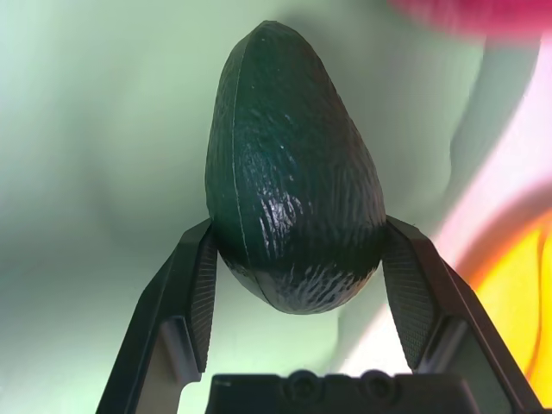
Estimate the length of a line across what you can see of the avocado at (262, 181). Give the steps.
True size ≈ 5.5 cm
Opposite edges: (208, 208), (359, 136)
Apparent size = √((359 − 208)² + (208 − 136)²) = 167 px
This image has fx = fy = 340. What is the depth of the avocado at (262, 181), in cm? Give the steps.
Distance from the camera = focal length × true size / apparent size = 340 × 5.5 / 167 = 11.2 cm
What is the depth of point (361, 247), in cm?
11.0
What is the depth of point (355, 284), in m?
0.118
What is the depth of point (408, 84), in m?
0.155
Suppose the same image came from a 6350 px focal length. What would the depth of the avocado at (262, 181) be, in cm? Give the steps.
Distance from the camera = focal length × true size / apparent size = 6350 × 5.5 / 167 = 209.1 cm
